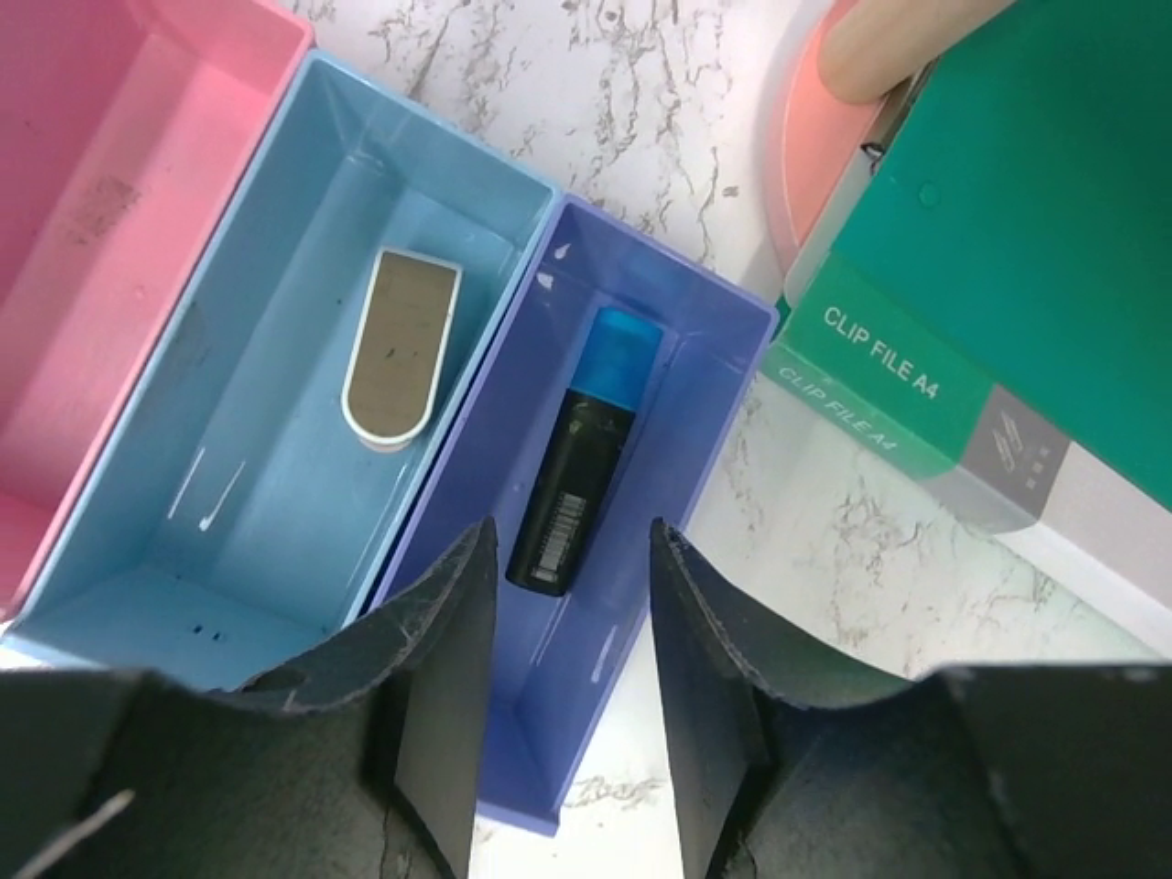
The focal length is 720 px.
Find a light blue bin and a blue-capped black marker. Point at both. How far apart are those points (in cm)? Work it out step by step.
Light blue bin: at (233, 526), depth: about 24.8 cm
Blue-capped black marker: at (599, 403), depth: about 25.5 cm
Offset across the image: about 13.4 cm
Depth offset = 25.5 - 24.8 = 0.7 cm
Distance = sqrt(offset across the image^2 + depth offset^2) = sqrt(13.4^2 + 0.7^2) = 13.4 cm
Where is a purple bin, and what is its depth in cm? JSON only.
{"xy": [563, 649], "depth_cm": 25.5}
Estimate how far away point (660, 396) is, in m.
0.268
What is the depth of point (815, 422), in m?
0.296
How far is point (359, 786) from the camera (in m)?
0.056
